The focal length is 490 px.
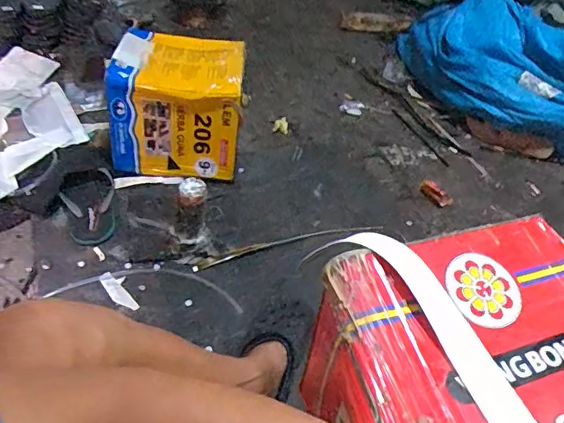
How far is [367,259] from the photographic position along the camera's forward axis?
40.9 cm

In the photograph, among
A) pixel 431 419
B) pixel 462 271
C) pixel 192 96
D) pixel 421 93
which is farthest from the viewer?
pixel 421 93

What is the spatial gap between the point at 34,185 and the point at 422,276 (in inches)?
32.38

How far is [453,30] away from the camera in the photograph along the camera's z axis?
4.380 feet

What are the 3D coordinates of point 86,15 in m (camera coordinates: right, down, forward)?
(-0.508, -0.509, 1.284)

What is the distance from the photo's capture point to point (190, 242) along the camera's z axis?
91.1 cm

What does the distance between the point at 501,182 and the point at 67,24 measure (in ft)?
3.871

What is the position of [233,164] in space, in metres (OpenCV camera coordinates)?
(-0.104, -0.101, 1.061)

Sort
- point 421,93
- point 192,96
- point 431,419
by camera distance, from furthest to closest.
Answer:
point 421,93 → point 192,96 → point 431,419

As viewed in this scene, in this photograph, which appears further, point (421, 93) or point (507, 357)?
point (421, 93)

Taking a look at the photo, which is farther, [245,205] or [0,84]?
[0,84]

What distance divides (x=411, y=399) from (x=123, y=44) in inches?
34.08

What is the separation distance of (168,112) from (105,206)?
0.732ft

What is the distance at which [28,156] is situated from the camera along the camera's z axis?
1006 mm

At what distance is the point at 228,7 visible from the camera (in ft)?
5.829

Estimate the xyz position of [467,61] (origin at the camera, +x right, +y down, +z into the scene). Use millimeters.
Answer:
(490, -395, 1304)

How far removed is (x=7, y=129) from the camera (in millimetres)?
1020

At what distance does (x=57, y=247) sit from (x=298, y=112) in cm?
79.5

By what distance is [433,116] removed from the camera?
1.363m

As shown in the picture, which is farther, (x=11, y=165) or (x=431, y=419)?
(x=11, y=165)

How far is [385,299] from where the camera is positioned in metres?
0.395

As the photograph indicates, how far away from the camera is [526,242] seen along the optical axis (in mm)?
456

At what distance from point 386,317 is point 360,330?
0.025 m
